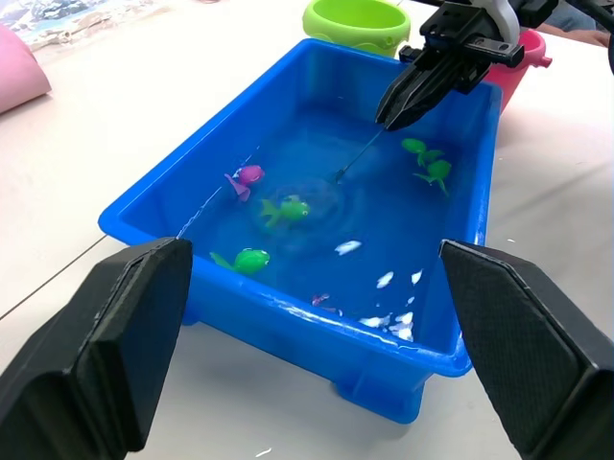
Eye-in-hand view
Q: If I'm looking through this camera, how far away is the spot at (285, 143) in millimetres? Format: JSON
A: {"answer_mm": 352}
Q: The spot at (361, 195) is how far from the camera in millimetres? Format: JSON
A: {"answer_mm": 310}
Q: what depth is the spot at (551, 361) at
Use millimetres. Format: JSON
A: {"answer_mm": 60}
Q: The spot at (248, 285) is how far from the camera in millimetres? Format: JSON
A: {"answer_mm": 172}
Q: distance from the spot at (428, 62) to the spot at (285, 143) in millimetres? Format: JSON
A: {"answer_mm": 140}
